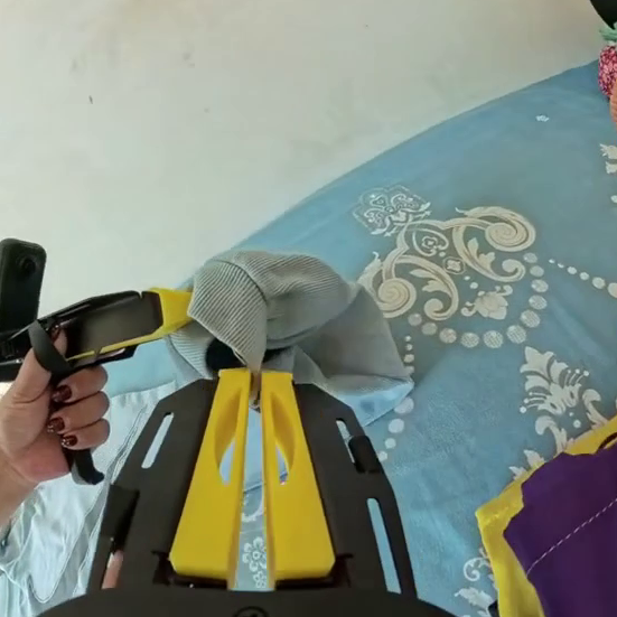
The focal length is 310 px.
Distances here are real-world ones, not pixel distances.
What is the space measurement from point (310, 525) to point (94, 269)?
0.76m

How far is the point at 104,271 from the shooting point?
629 millimetres

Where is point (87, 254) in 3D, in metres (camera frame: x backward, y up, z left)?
(-0.594, 0.146, 0.484)

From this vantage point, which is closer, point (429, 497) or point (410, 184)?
point (429, 497)

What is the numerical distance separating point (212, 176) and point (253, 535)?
0.60 metres

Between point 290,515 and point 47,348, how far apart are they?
162mm

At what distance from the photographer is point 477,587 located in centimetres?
14.6

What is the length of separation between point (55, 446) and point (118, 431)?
0.37 m

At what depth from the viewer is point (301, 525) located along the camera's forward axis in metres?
0.06

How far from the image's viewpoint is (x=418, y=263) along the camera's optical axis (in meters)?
0.38

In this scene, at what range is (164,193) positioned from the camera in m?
0.57

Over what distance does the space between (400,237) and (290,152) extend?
29.6 centimetres

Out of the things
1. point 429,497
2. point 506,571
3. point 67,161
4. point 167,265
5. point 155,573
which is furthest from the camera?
point 167,265

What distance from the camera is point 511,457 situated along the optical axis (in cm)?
20.3

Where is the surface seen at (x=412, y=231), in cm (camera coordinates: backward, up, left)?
(-42.2, 10.8, -14.2)

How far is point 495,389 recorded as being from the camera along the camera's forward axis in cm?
24.5

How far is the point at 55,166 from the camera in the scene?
0.47 meters

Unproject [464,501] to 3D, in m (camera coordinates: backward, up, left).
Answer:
(-0.197, -0.138, -0.127)

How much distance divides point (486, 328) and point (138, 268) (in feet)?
2.21

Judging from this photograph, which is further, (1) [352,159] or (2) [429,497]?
(1) [352,159]

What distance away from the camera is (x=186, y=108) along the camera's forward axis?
48.6 cm

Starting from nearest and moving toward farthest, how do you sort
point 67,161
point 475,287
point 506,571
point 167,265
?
1. point 506,571
2. point 475,287
3. point 67,161
4. point 167,265

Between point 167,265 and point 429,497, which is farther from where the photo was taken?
point 167,265
